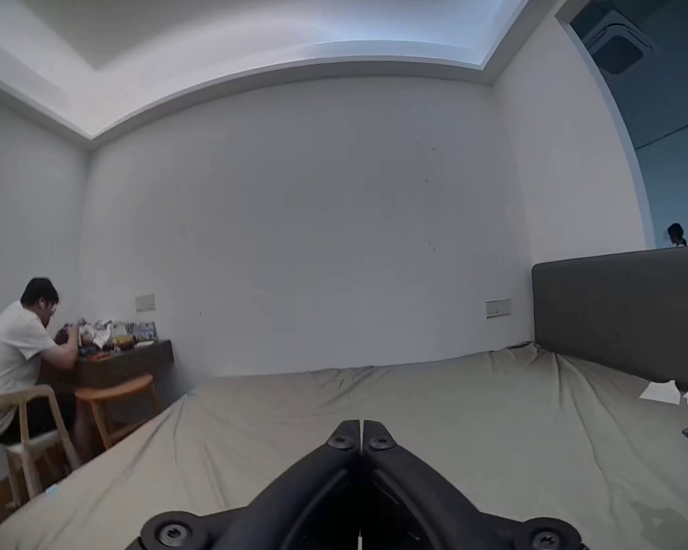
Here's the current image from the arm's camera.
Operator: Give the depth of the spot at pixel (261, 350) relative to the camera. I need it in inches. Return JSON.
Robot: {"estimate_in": 57.2}
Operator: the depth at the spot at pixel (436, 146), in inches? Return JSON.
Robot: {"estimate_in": 59.6}
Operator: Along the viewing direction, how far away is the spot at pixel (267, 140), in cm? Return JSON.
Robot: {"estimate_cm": 153.6}
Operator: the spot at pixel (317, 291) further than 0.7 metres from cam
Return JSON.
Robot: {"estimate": true}
